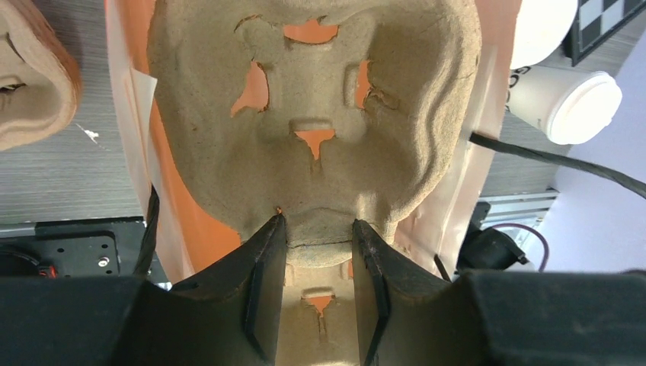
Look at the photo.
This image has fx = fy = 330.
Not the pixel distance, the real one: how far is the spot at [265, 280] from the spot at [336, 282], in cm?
About 6.9 cm.

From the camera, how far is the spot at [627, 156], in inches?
About 23.3 in.

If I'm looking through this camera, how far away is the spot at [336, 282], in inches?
About 6.2 in.

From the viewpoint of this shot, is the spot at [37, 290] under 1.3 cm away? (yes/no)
No.

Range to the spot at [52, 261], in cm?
About 35.5 cm.

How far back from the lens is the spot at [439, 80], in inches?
About 4.1 in.

